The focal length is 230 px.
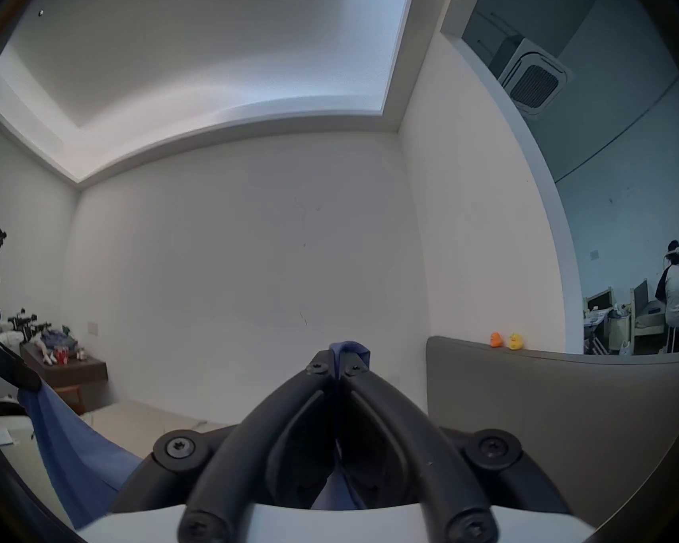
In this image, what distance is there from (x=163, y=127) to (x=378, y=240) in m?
1.957

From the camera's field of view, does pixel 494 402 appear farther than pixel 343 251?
No

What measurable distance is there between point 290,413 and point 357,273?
46.92 inches

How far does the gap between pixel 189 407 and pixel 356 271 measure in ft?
4.337

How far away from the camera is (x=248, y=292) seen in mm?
1198

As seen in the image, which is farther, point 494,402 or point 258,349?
point 258,349

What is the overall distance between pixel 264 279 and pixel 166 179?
1214mm

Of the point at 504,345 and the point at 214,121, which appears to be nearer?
the point at 504,345

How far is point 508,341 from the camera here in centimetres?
56.5

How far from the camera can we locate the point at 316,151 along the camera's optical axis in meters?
1.438

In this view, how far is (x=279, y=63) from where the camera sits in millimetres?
967

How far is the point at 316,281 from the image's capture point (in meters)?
1.232

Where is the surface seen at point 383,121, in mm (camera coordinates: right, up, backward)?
(302, 1011, -1290)

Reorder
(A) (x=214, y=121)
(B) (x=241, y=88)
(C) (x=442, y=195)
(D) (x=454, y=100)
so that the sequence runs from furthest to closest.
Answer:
1. (A) (x=214, y=121)
2. (B) (x=241, y=88)
3. (C) (x=442, y=195)
4. (D) (x=454, y=100)

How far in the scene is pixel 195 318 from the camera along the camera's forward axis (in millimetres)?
1142

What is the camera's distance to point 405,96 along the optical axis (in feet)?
3.503

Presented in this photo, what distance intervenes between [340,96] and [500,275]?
149.7 centimetres

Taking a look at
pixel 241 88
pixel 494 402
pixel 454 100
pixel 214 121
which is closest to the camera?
pixel 494 402

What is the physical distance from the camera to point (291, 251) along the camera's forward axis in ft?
4.145

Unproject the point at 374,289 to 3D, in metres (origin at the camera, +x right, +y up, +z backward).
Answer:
(0.194, -0.099, -1.232)

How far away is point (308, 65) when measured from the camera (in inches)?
39.60

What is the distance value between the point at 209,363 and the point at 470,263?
1406 mm

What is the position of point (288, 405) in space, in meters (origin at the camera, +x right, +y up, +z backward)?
(-0.017, -0.046, -0.068)
